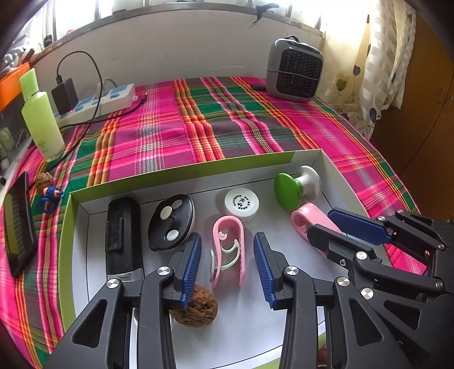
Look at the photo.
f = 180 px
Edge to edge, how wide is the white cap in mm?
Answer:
27 millimeters
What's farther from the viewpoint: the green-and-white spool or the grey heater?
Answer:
the grey heater
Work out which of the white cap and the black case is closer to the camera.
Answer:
the black case
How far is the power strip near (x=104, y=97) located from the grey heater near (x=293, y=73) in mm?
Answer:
359 millimeters
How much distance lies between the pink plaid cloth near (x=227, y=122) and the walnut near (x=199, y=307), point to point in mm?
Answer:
216 millimeters
